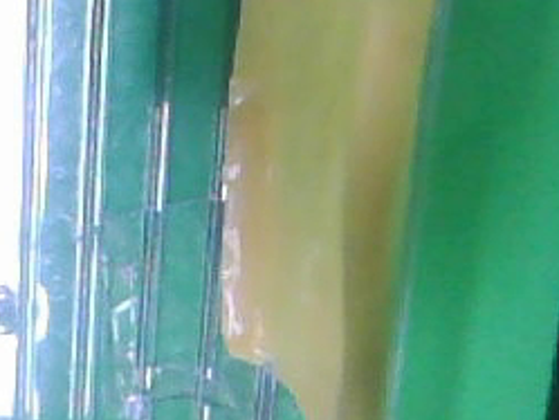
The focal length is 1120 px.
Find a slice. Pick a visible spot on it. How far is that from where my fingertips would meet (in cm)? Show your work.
Where the fingertips would meet: pixel (195, 389), depth ≈ 12.0 cm
Slice: pixel (335, 23), depth ≈ 16.4 cm
Ahead = object depth - fingertip depth = 16.4 - 12.0 = 4.4 cm
Right of the fingertips ≈ 2.1 cm
Down from the fingertips ≈ -4.2 cm
Total distance = sqrt(ahead^2 + right^2 + down^2) = sqrt(4.4^2 + 2.1^2 + (-4.2)^2) = 6.4 cm
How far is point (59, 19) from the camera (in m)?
0.187
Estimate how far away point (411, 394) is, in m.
0.198
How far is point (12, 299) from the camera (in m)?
0.203
